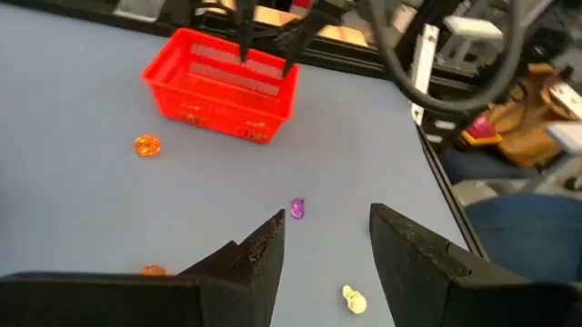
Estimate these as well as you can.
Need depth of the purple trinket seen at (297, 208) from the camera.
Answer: Approx. 298 millimetres
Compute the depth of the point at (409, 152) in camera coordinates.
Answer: Approx. 402 millimetres
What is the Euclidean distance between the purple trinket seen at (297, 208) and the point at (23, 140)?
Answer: Approx. 260 millimetres
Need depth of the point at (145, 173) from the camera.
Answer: Approx. 277 millimetres
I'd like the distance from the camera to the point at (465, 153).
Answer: Approx. 1010 millimetres
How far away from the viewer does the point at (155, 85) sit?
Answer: Approx. 289 millimetres
